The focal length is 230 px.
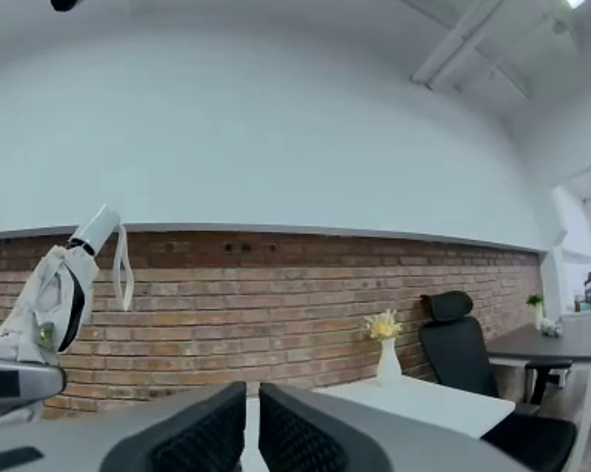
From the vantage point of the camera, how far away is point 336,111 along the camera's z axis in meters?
1.260

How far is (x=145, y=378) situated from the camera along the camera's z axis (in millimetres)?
664

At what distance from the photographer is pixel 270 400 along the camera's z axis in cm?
8.3

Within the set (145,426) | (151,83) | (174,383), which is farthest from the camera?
(151,83)

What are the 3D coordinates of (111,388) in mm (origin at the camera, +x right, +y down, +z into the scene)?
(-695, 579, 600)

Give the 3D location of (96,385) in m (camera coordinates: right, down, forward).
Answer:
(-0.760, 0.569, 0.580)

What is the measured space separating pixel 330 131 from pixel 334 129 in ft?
0.117

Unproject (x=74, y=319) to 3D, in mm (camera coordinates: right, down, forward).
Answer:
(-194, 69, 141)

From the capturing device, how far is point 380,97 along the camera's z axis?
1482 millimetres

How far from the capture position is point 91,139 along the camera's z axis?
74.7 centimetres

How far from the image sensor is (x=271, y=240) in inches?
40.50

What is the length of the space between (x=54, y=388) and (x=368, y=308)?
116.2 centimetres

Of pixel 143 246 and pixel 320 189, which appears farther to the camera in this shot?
pixel 320 189

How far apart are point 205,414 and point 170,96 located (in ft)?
4.152

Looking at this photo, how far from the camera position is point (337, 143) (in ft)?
3.843

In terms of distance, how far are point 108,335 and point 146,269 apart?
0.314 meters

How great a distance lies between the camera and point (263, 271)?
973mm

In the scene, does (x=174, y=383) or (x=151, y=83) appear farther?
(x=151, y=83)

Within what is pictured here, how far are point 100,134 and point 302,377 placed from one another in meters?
1.371

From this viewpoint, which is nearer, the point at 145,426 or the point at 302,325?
the point at 145,426

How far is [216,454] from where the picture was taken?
0.209 ft

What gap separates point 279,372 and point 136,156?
1074 mm

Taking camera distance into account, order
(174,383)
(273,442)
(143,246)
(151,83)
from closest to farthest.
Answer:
(273,442) < (174,383) < (143,246) < (151,83)
